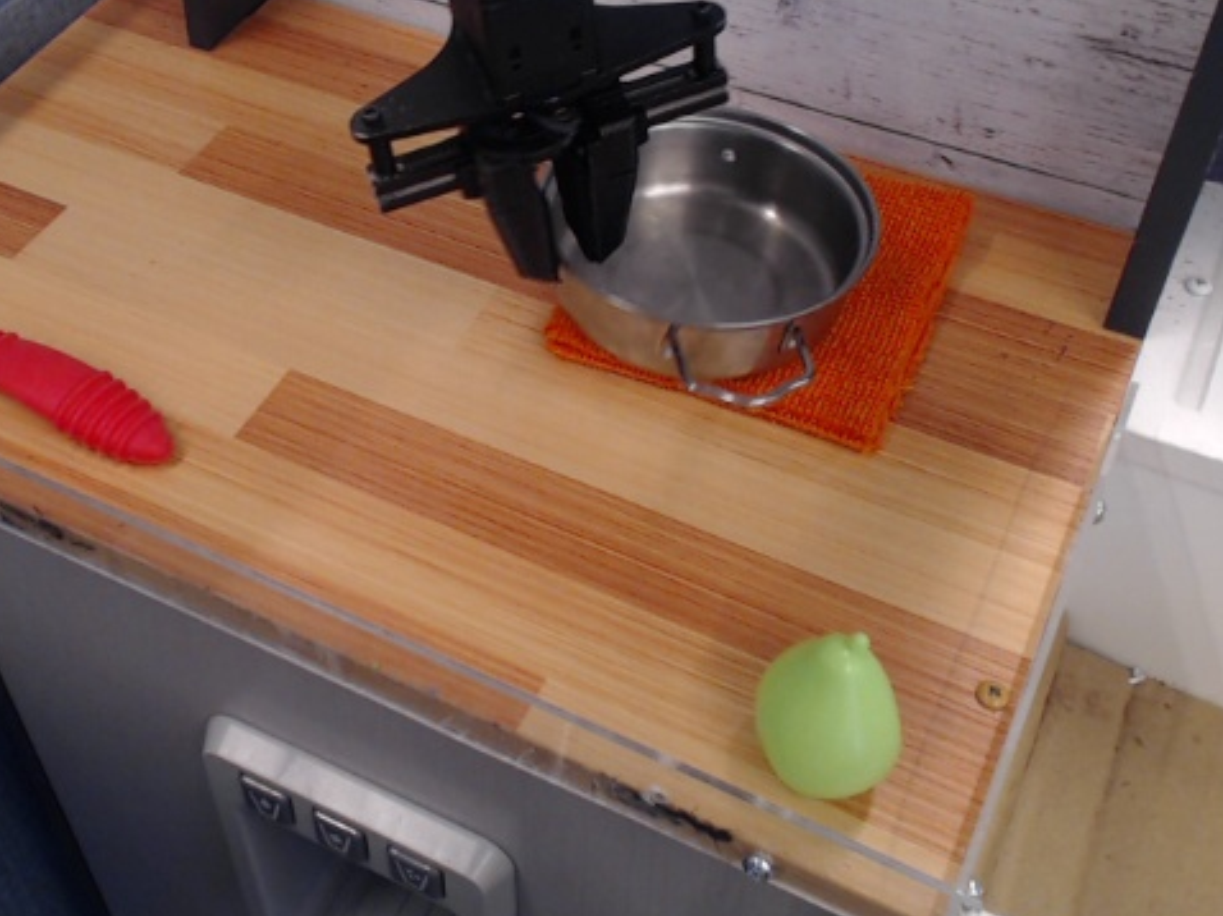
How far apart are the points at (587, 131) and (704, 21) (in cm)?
4.3
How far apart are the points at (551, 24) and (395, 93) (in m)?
0.048
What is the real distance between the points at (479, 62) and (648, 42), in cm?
4.5
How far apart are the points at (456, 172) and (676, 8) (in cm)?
7.3
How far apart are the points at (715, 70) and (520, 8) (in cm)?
6.9
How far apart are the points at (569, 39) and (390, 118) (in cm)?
5.0
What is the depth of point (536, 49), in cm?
38.9
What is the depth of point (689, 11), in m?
0.412
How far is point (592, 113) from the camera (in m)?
0.418
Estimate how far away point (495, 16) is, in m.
0.378
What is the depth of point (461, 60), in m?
0.413
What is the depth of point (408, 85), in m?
0.409
